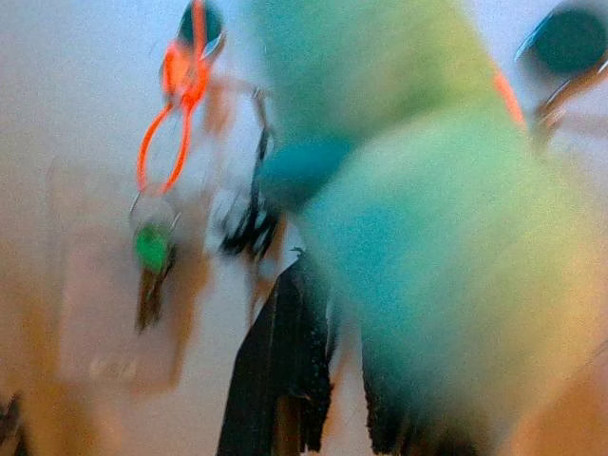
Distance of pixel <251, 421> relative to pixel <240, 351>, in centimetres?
1.4cm
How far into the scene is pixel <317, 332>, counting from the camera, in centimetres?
8.2cm
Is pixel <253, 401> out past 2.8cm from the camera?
yes
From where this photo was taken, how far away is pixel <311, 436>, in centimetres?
7.0cm
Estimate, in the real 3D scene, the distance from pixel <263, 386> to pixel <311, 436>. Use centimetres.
1.3cm
